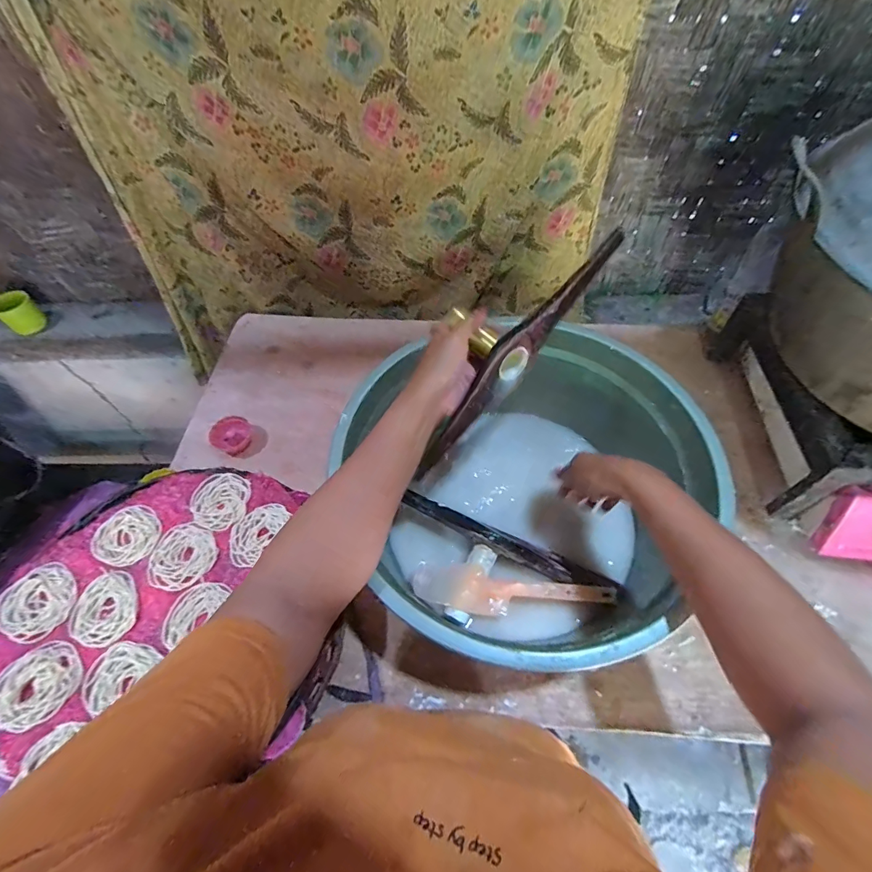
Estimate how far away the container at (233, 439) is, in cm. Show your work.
Edge pixels: (208, 436), (253, 436)
Actual size: about 7.0 cm
Size in pixels = 253 - 208 = 45 px
Focal length: about 430 px
Depth = focal length * actual size / size in pixels = 430 * 7.0 / 45 = 66.9 cm
